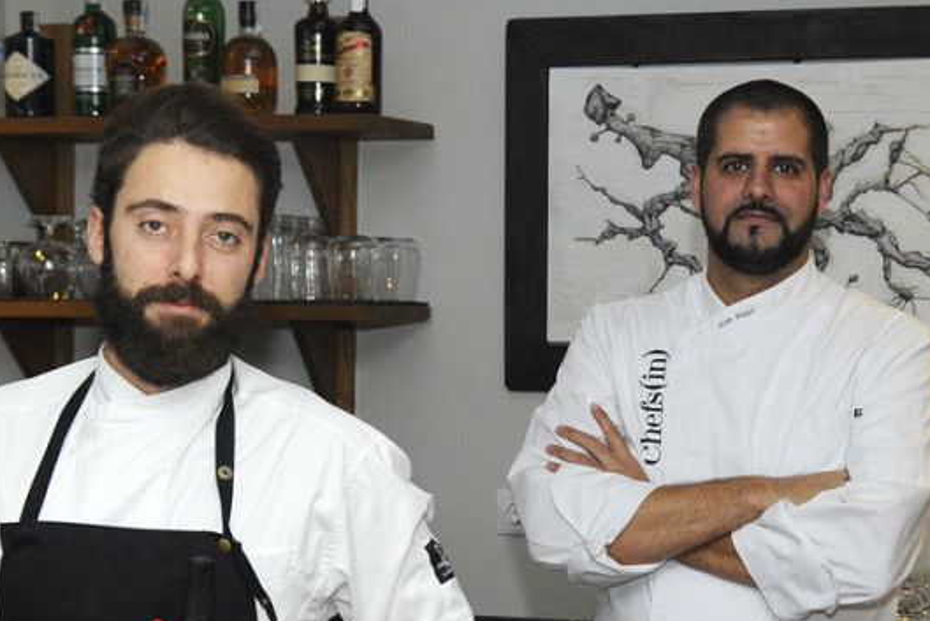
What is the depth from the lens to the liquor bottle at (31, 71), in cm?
416.0
